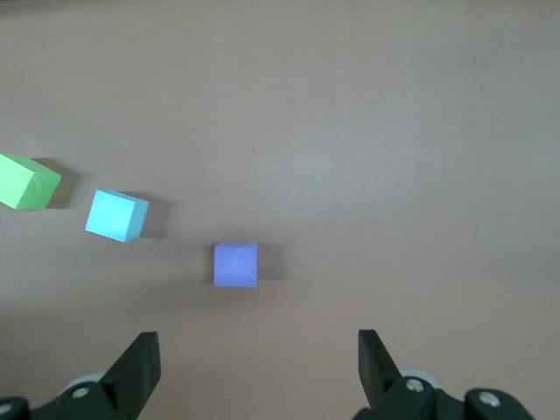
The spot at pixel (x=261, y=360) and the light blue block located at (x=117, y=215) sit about 320 millimetres from each other.
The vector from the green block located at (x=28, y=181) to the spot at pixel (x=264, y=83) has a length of 378 millimetres.
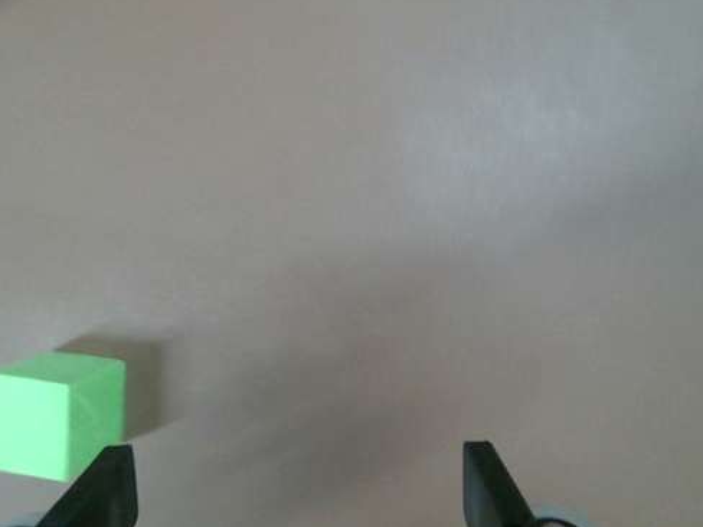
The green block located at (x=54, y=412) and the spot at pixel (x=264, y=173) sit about 198 millimetres from each other.
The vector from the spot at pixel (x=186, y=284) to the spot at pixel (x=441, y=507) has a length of 226 millimetres.
